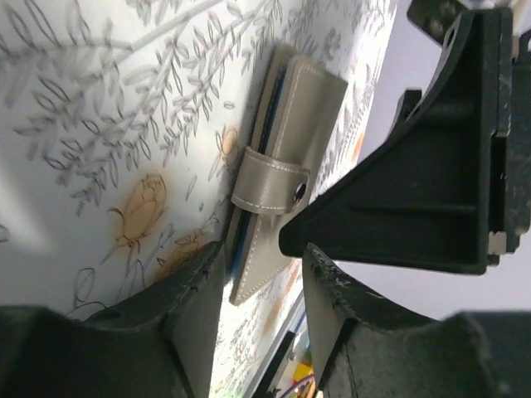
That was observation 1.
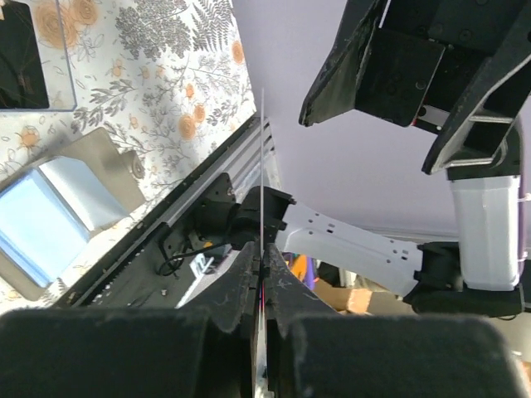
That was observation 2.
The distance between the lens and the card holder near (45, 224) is 34.0 centimetres.
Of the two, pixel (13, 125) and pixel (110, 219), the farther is pixel (110, 219).
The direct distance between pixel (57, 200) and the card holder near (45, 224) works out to 2.7 centimetres.
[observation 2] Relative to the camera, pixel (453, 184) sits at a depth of 34.0 centimetres.
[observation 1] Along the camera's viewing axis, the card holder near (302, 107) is 14.0 centimetres out.
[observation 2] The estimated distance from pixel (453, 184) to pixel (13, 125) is 41.2 centimetres.
